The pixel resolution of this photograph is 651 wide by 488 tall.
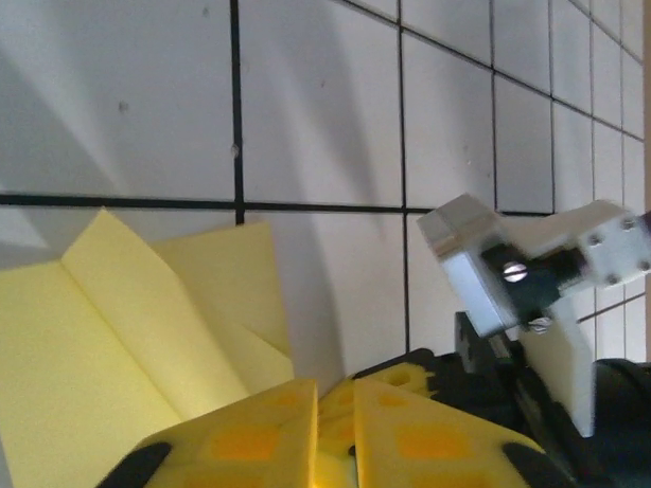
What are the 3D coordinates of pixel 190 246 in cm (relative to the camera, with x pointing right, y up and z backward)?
(-4.8, -0.1, -15.1)

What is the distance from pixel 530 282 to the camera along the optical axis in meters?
0.122

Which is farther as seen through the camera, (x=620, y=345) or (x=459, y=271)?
(x=620, y=345)

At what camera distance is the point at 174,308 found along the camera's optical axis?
0.147 m

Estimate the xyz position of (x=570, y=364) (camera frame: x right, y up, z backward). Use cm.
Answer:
(7.9, -3.9, -13.4)

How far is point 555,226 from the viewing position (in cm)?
12.5

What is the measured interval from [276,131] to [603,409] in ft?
0.526

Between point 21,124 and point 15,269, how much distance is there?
0.041 metres

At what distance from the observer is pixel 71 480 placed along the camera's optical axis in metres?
0.126

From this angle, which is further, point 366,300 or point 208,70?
point 366,300

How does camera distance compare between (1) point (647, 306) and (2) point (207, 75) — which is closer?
(2) point (207, 75)

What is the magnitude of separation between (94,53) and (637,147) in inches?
24.20

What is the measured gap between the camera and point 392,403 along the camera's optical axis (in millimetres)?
76

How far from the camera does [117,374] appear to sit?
0.442ft

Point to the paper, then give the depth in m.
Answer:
[127, 339], 0.137 m

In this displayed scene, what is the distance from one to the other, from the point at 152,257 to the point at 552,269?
4.98 inches

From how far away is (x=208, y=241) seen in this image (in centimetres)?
15.5

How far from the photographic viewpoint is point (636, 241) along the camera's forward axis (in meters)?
0.113
